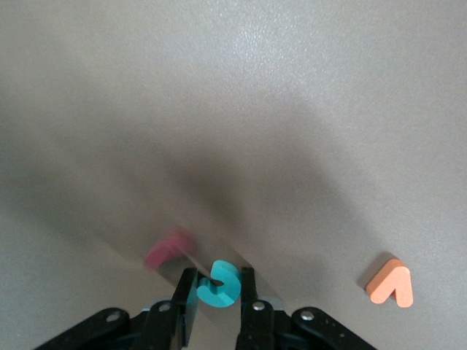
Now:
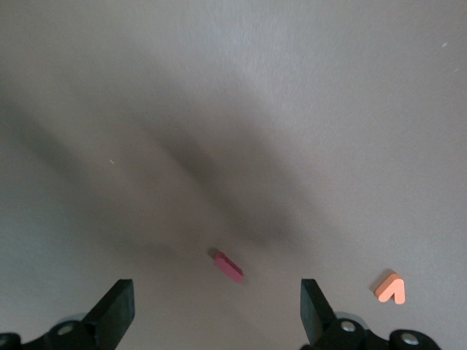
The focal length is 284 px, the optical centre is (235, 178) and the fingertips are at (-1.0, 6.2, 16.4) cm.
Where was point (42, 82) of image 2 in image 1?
out of view
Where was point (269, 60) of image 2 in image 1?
out of view
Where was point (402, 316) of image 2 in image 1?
[408, 325]
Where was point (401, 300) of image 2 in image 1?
[407, 300]
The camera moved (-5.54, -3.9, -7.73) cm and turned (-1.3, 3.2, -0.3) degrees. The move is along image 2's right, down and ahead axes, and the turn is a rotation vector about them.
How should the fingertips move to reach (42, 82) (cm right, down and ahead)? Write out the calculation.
Match in image 1: out of view, so can't triangulate
Depth by eye ≈ 18.6 cm
Right of the camera ≈ -12.8 cm
Down from the camera ≈ -6.4 cm
From the fingertips = (right, down, depth) - fingertips = (-12.8, -6.4, 18.6) - (-1.0, 6.2, 16.4) = (-11.8, -12.6, 2.2) cm
If I closed now, would that point be between the fingertips? no
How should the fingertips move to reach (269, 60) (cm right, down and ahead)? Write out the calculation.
Match in image 1: out of view, so can't triangulate
Depth by eye ≈ 18.5 cm
Right of the camera = (x - centre x) · depth / focal length = (269 - 235) · 18.5 / 284 = 2.2 cm
Down from the camera = (y - centre y) · depth / focal length = (60 - 178) · 18.5 / 284 = -7.7 cm
From the fingertips = (right, down, depth) - fingertips = (2.2, -7.7, 18.5) - (-1.0, 6.2, 16.4) = (3.2, -13.9, 2.1) cm
If I closed now, would that point be between the fingertips? no
